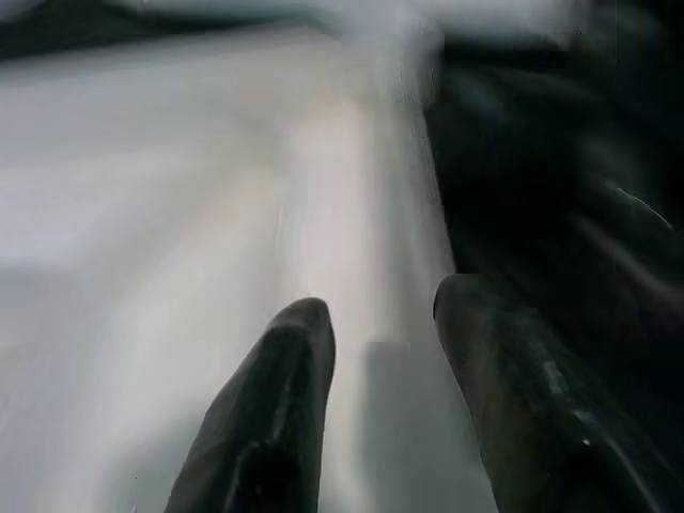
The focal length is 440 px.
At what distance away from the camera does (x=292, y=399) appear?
6.6 centimetres

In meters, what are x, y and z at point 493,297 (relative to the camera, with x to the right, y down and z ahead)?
(0.028, 0.008, 0.082)

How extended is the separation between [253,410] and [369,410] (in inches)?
2.19

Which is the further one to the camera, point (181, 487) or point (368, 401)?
point (368, 401)

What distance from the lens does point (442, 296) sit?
95mm

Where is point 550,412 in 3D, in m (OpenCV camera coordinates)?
(0.028, 0.021, 0.059)

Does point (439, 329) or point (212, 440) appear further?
point (439, 329)

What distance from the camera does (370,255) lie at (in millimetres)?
154

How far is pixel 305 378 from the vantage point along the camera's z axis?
70mm

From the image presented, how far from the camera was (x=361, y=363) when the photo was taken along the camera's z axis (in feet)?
0.399

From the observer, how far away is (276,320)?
0.282 ft

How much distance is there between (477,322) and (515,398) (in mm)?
17

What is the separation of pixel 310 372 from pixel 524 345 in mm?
34

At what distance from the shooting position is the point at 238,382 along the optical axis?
6.8 cm

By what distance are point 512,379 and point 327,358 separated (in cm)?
3.4

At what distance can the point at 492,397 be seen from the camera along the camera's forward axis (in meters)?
0.069

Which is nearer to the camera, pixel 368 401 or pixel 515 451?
pixel 515 451

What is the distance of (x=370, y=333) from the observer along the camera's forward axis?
0.424ft

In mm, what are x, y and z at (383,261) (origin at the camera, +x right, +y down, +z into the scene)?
(13, 2, 152)

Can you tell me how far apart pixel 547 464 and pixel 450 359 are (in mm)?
34
